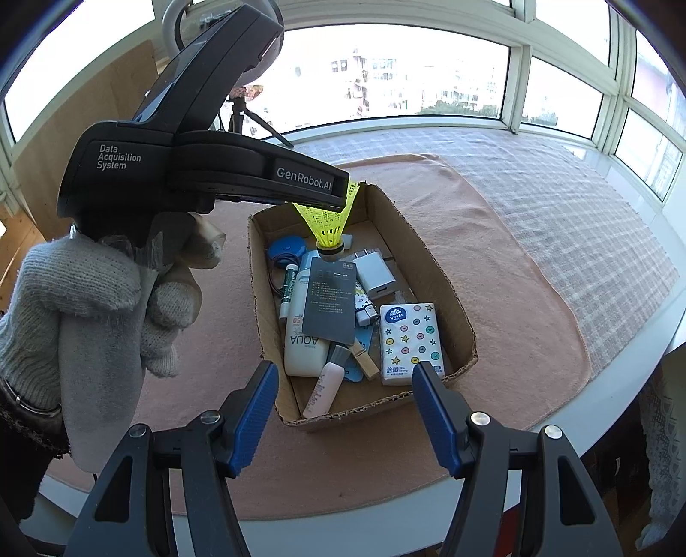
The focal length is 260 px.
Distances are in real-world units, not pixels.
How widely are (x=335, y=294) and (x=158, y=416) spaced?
10.14 inches

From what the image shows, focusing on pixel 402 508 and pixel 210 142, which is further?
pixel 402 508

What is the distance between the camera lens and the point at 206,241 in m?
0.110

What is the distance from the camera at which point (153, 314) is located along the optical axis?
94 mm

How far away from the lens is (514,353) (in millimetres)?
241

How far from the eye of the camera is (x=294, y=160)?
9.3cm

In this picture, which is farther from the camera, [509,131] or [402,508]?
[509,131]

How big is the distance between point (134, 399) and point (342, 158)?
0.545m

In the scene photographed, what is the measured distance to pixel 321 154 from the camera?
0.525 metres

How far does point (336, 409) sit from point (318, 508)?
0.099 meters

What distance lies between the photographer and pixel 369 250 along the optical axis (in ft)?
1.083

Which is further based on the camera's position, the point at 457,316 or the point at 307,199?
the point at 457,316

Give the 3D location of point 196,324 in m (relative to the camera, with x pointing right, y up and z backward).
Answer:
(-0.189, -0.035, -0.299)

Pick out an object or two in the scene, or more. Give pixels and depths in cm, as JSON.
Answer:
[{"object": "white bottle", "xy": [299, 347], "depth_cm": 23.9}, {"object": "tissue pack", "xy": [409, 342], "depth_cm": 22.3}, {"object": "charger", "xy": [375, 279], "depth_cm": 28.0}, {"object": "peach towel", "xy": [514, 274], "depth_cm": 29.8}, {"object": "cardboard box", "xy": [454, 309], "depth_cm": 22.0}]

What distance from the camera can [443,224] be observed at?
13.95 inches

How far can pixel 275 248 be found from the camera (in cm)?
32.8

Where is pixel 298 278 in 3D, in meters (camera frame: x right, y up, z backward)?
(-0.050, 0.020, -0.284)

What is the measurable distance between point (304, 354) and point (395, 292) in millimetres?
124
